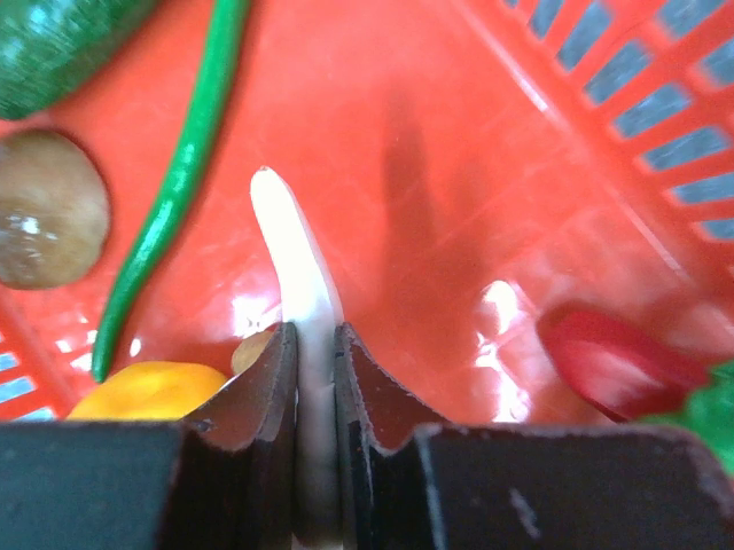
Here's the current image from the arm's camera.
- Next: the red chilli seen at x=618, y=361 or the long green pod seen at x=182, y=171, which is closer to the camera?
- That would be the red chilli.
- Measure how far the red chilli seen at x=618, y=361 and the surface at x=106, y=78 are from each other.
- It comes to 23.9 cm.
- How far away does the surface at x=240, y=94 sit from the point where this was shot?
- 20.9 cm, roughly.
